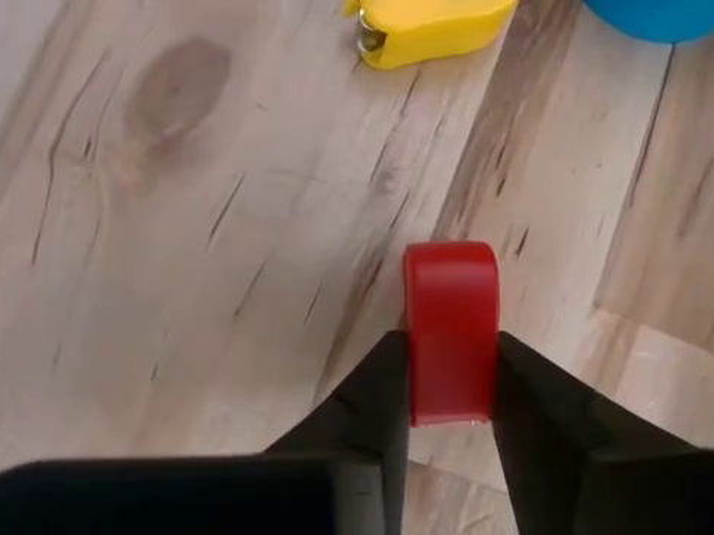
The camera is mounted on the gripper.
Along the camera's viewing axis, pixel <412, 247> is 9.5 centimeters out.
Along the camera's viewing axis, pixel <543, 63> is 11.5 centimeters out.
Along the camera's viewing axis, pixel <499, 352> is 9.0 centimeters out.
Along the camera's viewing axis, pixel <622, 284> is 11.2 centimeters out.
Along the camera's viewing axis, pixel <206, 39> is 11.0 centimeters out.
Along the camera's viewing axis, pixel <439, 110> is 11.2 centimeters out.
